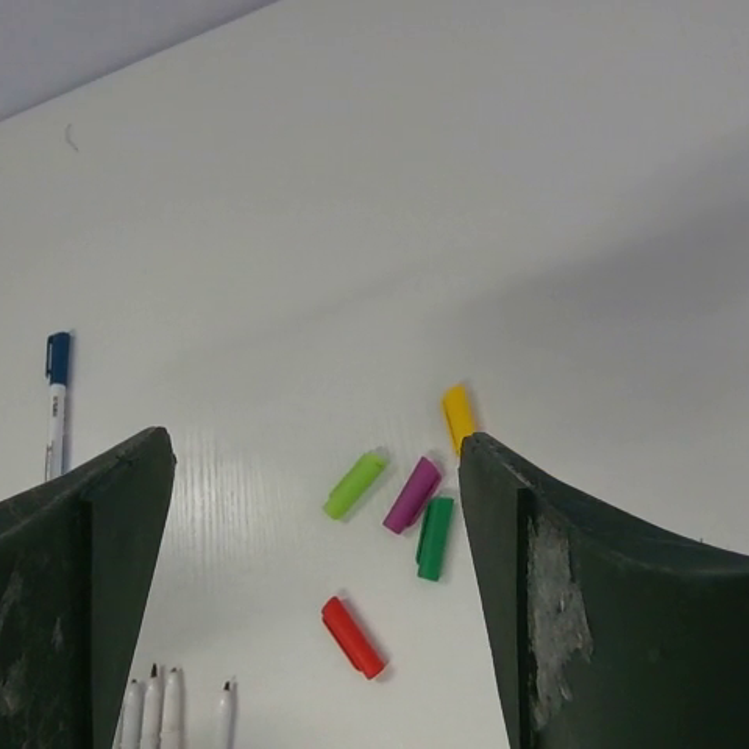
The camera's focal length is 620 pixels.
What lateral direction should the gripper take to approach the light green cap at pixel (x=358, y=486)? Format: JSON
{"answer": "right"}
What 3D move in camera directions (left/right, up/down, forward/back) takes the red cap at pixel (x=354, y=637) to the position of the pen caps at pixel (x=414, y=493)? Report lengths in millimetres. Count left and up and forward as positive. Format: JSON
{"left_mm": -31, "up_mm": 69, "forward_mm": 13}
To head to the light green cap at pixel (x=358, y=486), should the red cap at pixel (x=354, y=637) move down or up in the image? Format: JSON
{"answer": "up"}
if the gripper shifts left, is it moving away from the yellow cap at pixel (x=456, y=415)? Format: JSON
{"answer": true}
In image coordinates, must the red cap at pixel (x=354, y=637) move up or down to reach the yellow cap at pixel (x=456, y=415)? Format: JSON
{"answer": "up"}
